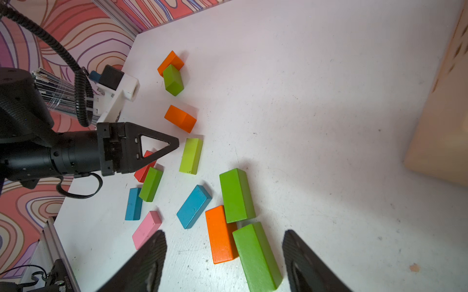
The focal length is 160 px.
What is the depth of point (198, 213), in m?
0.26
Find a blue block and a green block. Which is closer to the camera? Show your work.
Blue block: at (199, 199), depth ≈ 25.7 cm
Green block: at (239, 210), depth ≈ 20.2 cm
Depths: 20.2 < 25.7
Answer: green block
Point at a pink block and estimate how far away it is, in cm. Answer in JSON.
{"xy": [150, 224], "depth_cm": 29.4}
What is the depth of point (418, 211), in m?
0.15
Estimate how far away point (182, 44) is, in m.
0.45
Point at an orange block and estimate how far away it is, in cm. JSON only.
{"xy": [223, 247], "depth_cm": 20.0}
